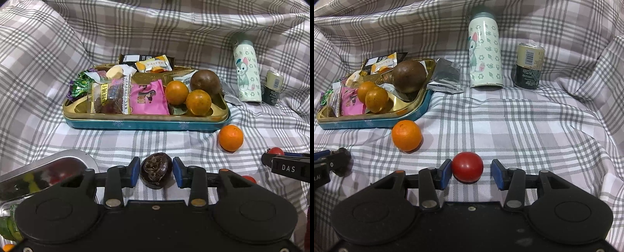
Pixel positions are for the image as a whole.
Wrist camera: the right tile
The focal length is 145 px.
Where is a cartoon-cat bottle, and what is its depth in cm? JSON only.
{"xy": [485, 52], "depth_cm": 23.6}
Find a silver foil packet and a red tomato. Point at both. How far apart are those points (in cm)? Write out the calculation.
Silver foil packet: at (446, 76), depth ≈ 25.7 cm
Red tomato: at (467, 167), depth ≈ 13.8 cm
Gap in the image plane ≈ 14.0 cm
Depth gap = 25.7 − 13.8 = 11.9 cm
Straight-line distance = √(gap in the image plane² + depth gap²) = √(14.0² + 11.9²) = 18.4 cm
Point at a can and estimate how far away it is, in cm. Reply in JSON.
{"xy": [530, 65], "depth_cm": 24.7}
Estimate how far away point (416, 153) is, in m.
0.175
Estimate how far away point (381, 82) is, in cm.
25.0
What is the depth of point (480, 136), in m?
0.195
